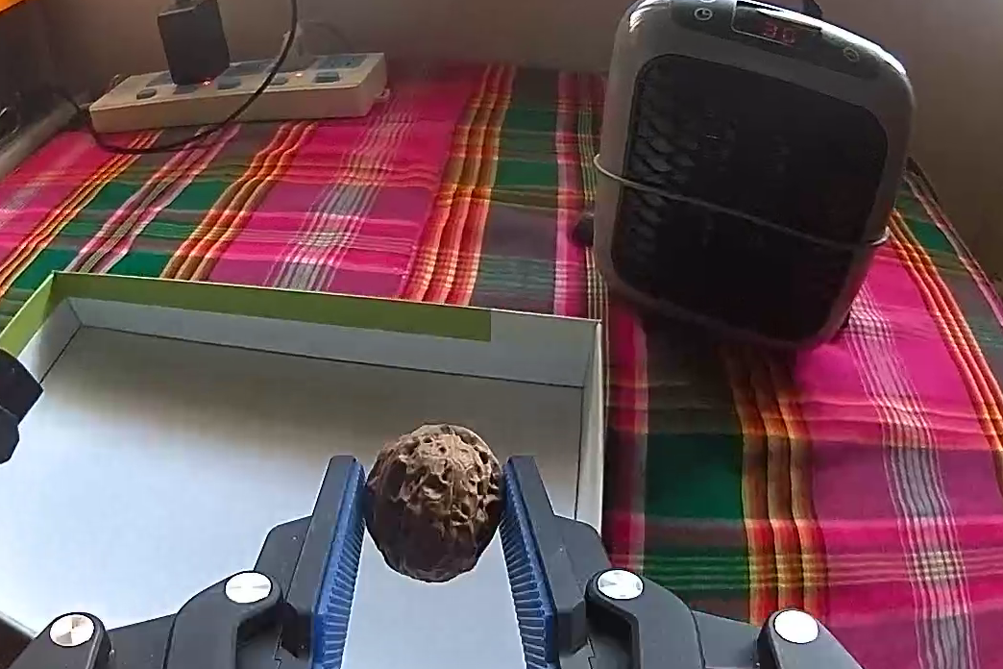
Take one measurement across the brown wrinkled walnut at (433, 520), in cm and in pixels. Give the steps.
Real size ~ 3.1 cm
Opposite edges: (432, 582), (436, 425)
Apparent size = sqrt((436 - 432)**2 + (582 - 425)**2) = 157 px
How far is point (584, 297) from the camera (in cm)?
25.7
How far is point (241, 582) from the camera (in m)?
0.077
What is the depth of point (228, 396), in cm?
22.5
